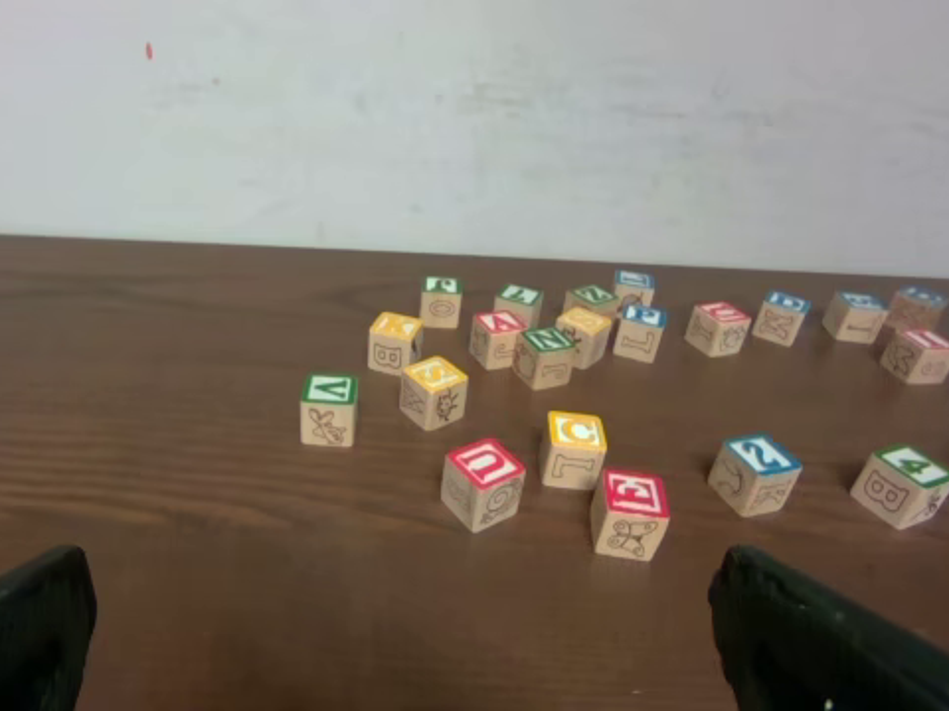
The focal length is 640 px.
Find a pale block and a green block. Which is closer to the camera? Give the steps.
Pale block: at (904, 484), depth ≈ 33.4 cm
Green block: at (329, 388), depth ≈ 37.0 cm
Comparison: 33.4 < 37.0
Answer: pale block
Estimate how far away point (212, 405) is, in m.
0.401
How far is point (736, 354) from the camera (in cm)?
48.9
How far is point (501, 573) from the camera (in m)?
0.302
